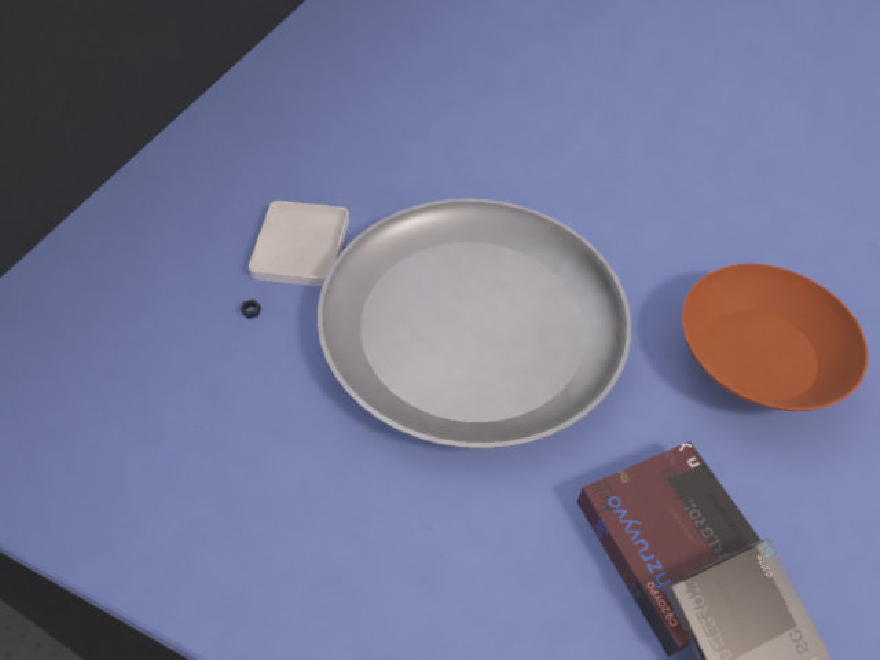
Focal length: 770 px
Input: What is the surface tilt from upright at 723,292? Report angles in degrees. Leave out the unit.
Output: 44
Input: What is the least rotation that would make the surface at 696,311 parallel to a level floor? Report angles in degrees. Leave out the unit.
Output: 49
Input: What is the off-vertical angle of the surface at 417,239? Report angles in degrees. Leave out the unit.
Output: 65
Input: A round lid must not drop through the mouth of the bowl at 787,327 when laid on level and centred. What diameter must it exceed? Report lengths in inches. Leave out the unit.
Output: 5
